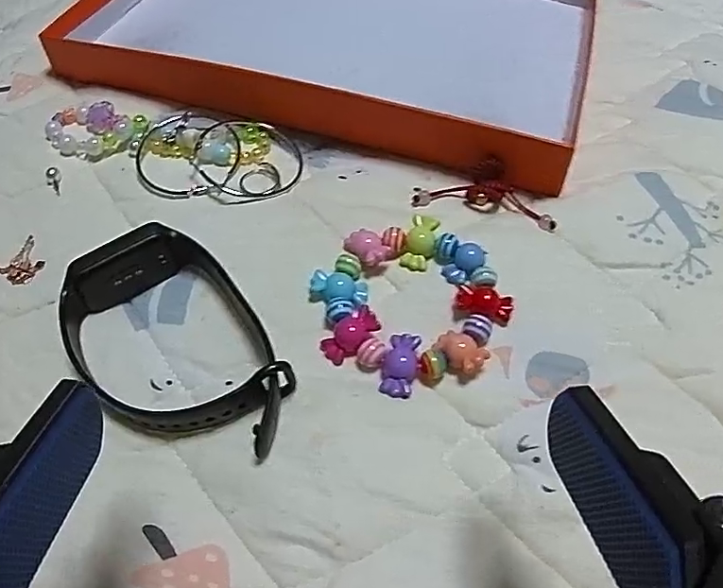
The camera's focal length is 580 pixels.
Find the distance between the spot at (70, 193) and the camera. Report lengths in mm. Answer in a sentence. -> The spot at (70, 193) has a depth from the camera of 246mm.
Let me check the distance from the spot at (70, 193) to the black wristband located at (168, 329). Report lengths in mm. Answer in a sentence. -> Measured in 3D, the distance from the spot at (70, 193) to the black wristband located at (168, 329) is 99mm.
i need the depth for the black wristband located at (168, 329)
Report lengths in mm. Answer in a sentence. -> Along the camera's viewing axis, the black wristband located at (168, 329) is 204mm out.
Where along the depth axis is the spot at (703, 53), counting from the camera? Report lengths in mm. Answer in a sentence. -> Measured from the camera, the spot at (703, 53) is 294mm away.
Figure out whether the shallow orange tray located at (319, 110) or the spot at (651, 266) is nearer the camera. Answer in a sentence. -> Between the shallow orange tray located at (319, 110) and the spot at (651, 266), the nearer to the camera turns out to be the spot at (651, 266).
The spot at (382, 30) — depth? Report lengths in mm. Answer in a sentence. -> The spot at (382, 30) lies at roughly 314mm from the camera.
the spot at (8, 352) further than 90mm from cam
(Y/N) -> Y
